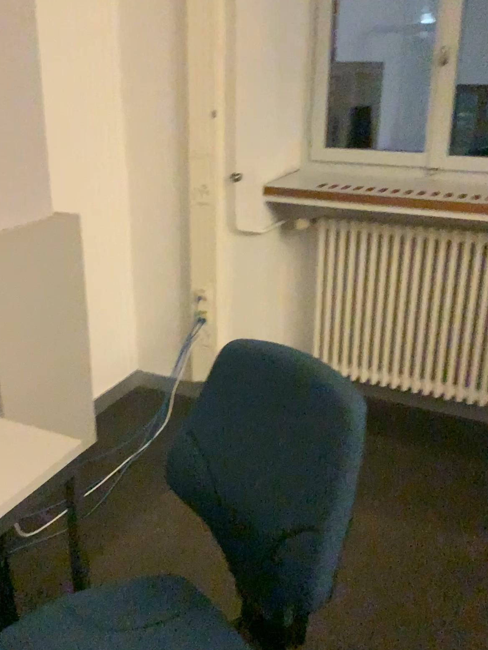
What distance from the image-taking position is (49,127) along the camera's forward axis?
2.41 metres

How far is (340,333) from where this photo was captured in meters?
3.01

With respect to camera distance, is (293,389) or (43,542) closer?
(293,389)

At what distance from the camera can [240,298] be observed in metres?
2.87

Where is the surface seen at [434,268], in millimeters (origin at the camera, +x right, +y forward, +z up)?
(791, 2762, 238)

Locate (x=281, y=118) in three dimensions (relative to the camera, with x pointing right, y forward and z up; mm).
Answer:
(161, 2845, 898)

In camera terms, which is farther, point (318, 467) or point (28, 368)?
point (28, 368)

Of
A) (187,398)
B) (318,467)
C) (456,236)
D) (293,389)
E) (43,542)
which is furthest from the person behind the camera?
(187,398)

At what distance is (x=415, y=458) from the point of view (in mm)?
2674

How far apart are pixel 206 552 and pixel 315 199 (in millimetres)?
1431

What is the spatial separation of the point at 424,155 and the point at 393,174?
0.54 feet

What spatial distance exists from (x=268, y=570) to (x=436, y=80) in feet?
7.35

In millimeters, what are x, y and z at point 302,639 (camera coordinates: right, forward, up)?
(102, 1175, -543)

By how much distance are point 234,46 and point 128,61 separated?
1.53 ft

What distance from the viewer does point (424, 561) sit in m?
2.13

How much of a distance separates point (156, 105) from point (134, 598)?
2.03m

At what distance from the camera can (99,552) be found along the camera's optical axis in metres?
2.14

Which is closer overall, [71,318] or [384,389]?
[71,318]

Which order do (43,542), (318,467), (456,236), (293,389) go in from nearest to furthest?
(318,467) < (293,389) < (43,542) < (456,236)

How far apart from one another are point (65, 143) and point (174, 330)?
39.0 inches

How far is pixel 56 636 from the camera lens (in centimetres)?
118

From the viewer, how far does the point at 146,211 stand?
9.40 ft

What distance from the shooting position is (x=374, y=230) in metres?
2.82
